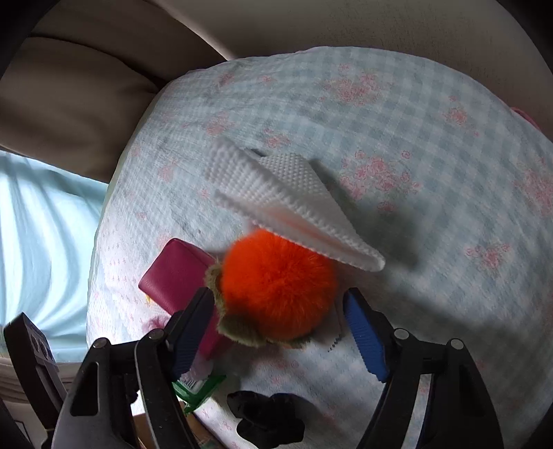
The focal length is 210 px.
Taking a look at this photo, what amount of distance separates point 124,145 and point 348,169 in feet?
2.25

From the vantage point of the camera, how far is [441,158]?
11.0cm

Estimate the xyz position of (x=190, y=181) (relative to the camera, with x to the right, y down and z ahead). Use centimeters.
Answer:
(-10.9, -7.0, 24.8)

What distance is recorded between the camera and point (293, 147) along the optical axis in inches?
6.91

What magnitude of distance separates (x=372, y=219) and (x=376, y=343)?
0.292 ft

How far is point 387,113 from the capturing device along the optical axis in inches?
5.20

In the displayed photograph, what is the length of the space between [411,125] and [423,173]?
41mm

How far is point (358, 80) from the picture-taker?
5.64 inches

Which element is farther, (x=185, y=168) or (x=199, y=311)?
(x=185, y=168)

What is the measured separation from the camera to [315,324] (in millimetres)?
118

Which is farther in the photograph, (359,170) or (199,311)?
(359,170)

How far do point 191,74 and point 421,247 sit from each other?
0.48 meters

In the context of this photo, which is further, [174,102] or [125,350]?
[174,102]

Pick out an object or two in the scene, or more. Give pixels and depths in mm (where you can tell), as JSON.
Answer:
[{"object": "beige padded headboard", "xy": [86, 86]}, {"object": "white folded textured cloth", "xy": [293, 200], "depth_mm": 96}, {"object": "green fuzzy collar", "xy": [237, 329], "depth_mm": 110}]

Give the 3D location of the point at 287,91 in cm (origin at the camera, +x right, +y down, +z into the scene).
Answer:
(1.2, -15.3, 18.6)

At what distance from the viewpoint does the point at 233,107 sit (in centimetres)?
22.8

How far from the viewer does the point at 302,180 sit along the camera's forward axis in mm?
141

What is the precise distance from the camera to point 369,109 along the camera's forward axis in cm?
14.0
